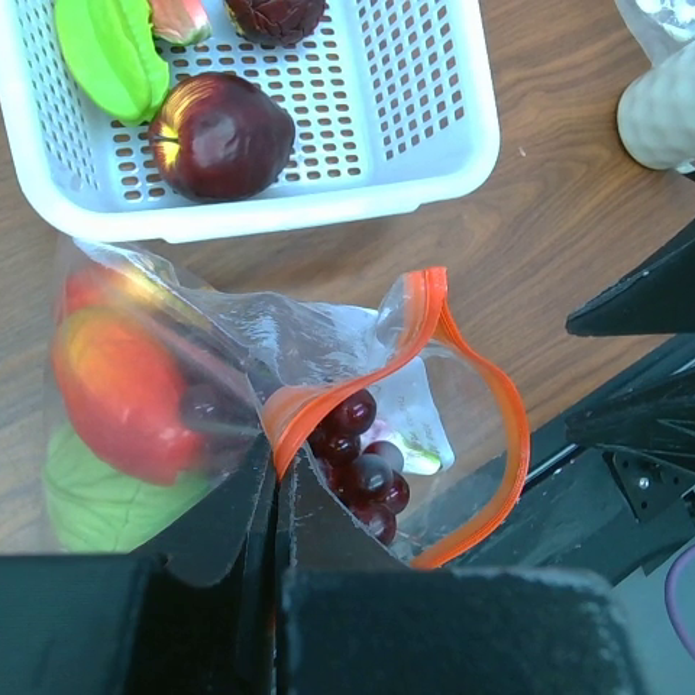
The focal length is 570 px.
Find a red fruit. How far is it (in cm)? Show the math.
Pixel: (220, 136)
Edges: (163, 106), (277, 176)
Span in the image = sqrt((277 - 163)^2 + (176 - 106)^2) = 134 px
Physical span: about 7.6 cm
Distance = focal length * physical span / span in the image = 570 * 7.6 / 134 = 32.3 cm
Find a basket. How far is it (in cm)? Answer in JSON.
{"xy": [387, 94], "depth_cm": 39.5}
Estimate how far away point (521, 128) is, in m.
0.463
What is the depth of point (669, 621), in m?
0.480
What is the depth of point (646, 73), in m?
0.472
